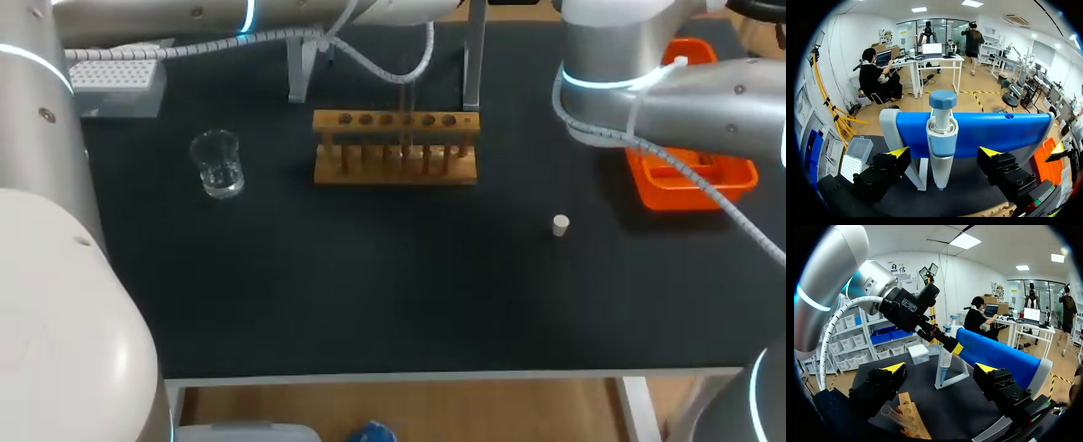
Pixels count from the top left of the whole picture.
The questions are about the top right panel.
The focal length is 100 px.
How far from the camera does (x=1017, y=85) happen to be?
1.854 meters

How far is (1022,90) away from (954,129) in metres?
2.562

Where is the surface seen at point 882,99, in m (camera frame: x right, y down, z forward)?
(-0.855, -0.192, 1.155)

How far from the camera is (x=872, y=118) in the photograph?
1.440 m

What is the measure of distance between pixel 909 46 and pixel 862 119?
15.378 ft

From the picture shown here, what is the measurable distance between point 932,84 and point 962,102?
94.3 cm

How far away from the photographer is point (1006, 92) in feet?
6.886

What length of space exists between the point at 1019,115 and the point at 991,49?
15.551 feet

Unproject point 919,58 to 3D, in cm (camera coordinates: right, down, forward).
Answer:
(-37.5, -83.7, 127.7)

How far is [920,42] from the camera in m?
2.136

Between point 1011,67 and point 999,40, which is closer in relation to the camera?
point 999,40

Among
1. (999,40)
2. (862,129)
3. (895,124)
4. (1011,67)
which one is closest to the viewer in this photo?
(895,124)

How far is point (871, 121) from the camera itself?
139.4cm

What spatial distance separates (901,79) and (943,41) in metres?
3.564

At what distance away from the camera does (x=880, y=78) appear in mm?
2044

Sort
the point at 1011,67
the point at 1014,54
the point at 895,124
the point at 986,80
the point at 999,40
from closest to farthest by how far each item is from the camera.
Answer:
the point at 895,124, the point at 986,80, the point at 999,40, the point at 1014,54, the point at 1011,67

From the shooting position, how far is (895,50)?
2.360 m

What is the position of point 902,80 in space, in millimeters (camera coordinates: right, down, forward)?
(-1155, -939, 2446)

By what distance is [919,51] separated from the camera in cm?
443.0

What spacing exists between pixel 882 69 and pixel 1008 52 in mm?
2936

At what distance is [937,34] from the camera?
150.17 inches

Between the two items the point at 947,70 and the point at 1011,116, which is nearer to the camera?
the point at 1011,116
